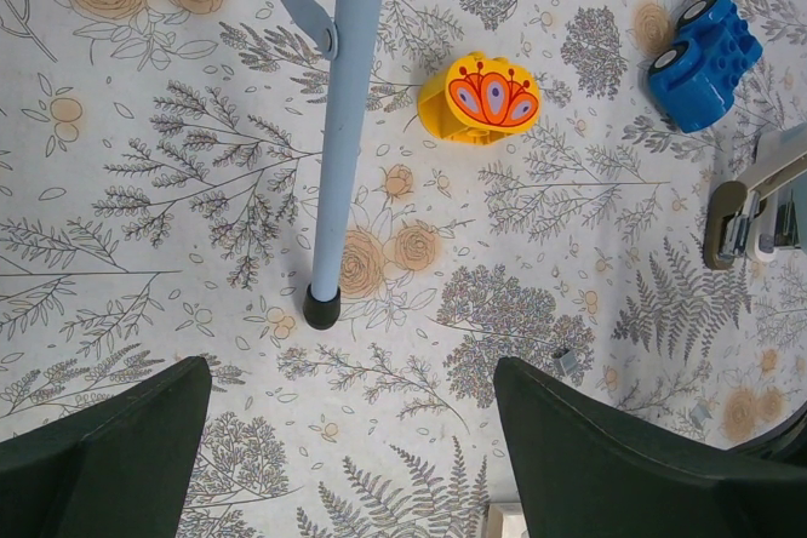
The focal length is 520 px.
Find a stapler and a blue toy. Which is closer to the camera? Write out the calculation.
Stapler: pixel (776, 209), depth ~ 39.6 cm
Blue toy: pixel (697, 72), depth ~ 34.7 cm
Comparison: 34.7 < 39.6
Answer: blue toy
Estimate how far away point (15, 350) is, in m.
0.233
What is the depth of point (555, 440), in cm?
10.5
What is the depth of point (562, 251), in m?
0.350
